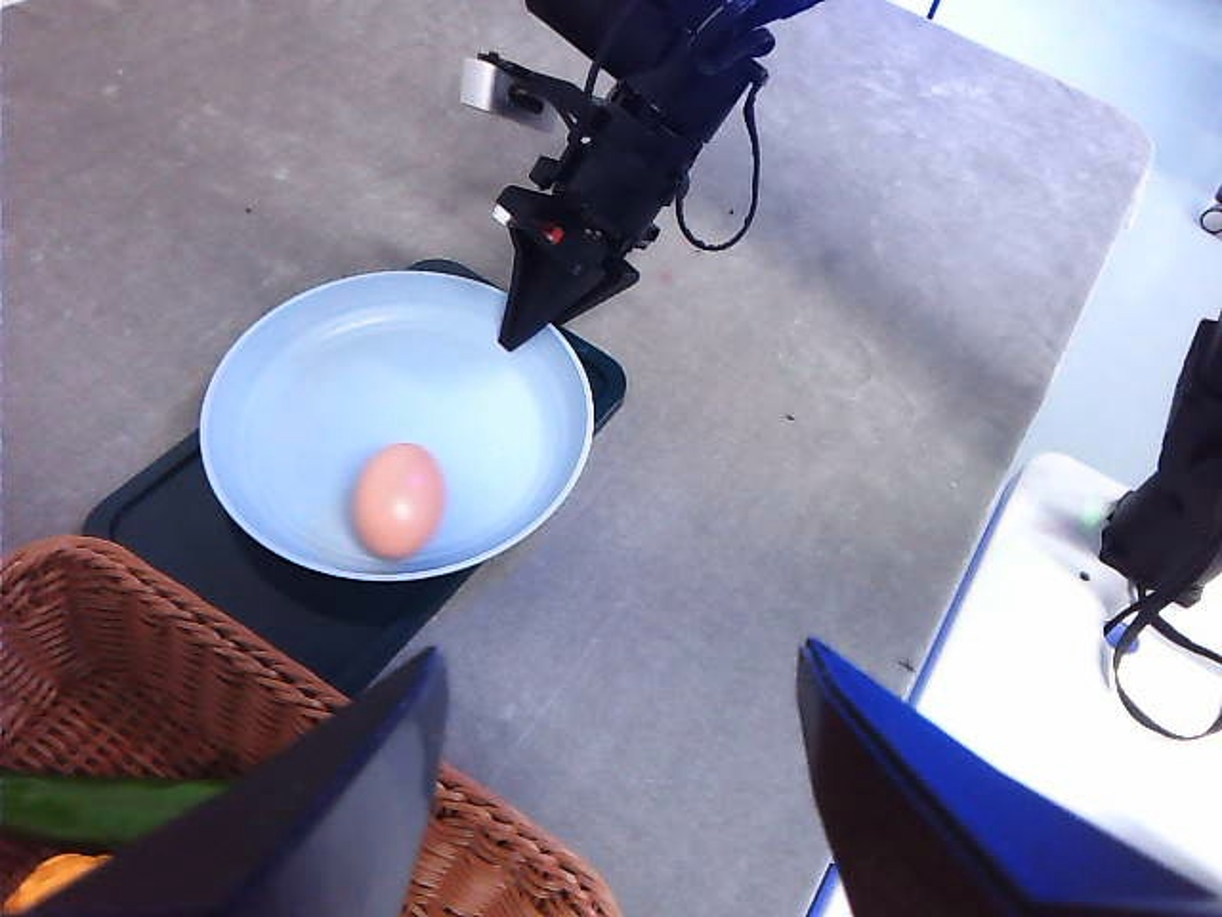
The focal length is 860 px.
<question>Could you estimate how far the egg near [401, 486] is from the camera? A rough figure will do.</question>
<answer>approx. 44 cm</answer>
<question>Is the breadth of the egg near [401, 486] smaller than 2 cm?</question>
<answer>no</answer>
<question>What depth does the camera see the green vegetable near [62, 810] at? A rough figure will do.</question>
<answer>approx. 33 cm</answer>
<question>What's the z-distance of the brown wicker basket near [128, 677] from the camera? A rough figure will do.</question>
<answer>approx. 39 cm</answer>
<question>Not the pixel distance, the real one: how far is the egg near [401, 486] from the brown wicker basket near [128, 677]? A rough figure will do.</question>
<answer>approx. 14 cm</answer>
